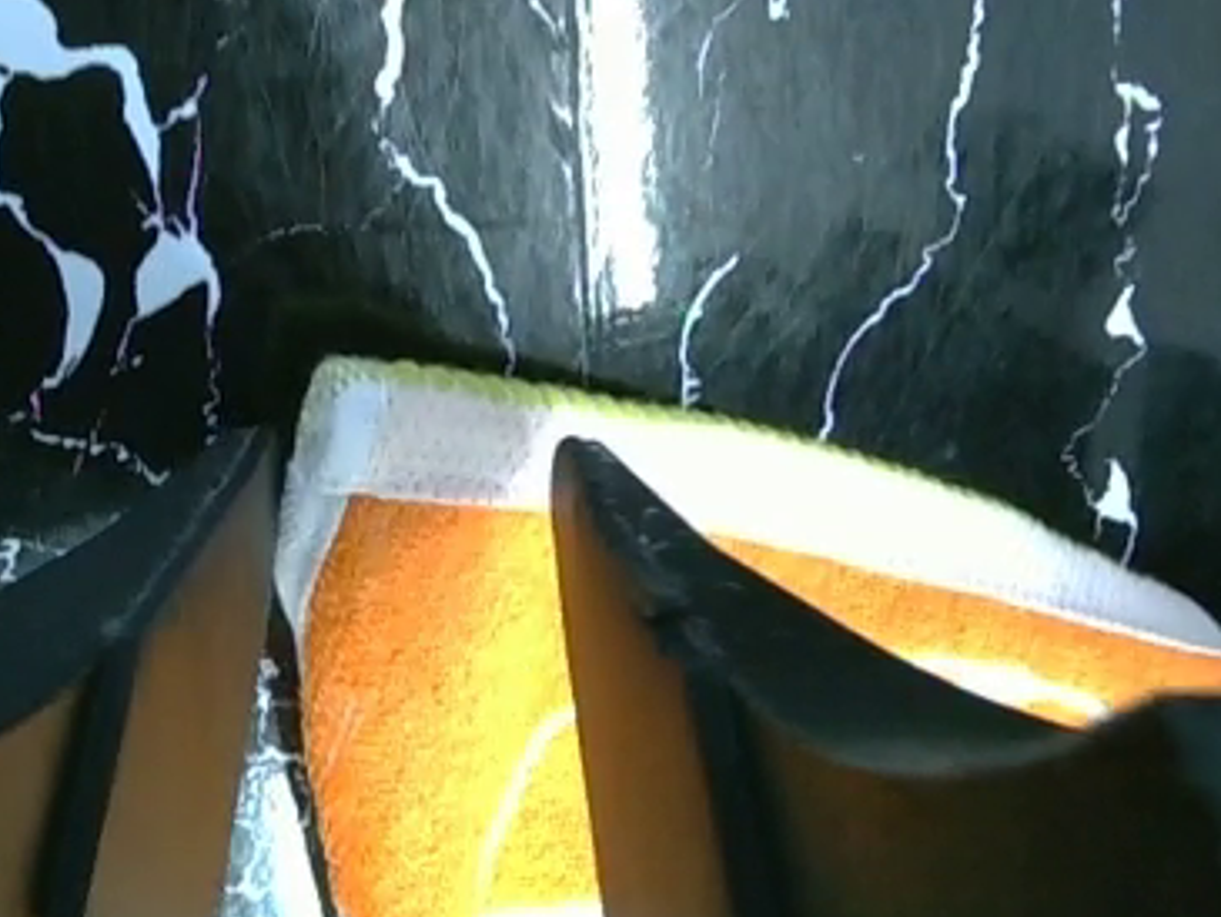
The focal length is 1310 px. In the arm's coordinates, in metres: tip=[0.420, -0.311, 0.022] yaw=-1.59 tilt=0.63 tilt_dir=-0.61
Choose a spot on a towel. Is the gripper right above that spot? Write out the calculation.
Towel: pixel (413, 537)
Spot straight below the gripper: (396, 454)
Gap right in the picture ≈ 0.002 m
Gap up in the picture ≈ -0.011 m
Picture right, in the arm's axes = (cos(yaw), sin(yaw)) = (cos(-1.59), sin(-1.59)) = (-0.019, -1.000)
Picture up, in the arm's axes = (-sin(yaw), cos(yaw)) = (1.000, -0.019)
Move = gap right × picture right + gap up × picture up = 0.002 × (-0.019, -1.000) + (-0.011) × (1.000, -0.019) = (-0.011, -0.002) m
New position = tip + move = (0.420, -0.311) + (-0.011, -0.002) = (0.409, -0.313) m
Length of the move = √((-0.011)² + (-0.002)²) = 0.011 m
Lined up (within 0.02 m)? 0.011 < 0.02, so yes
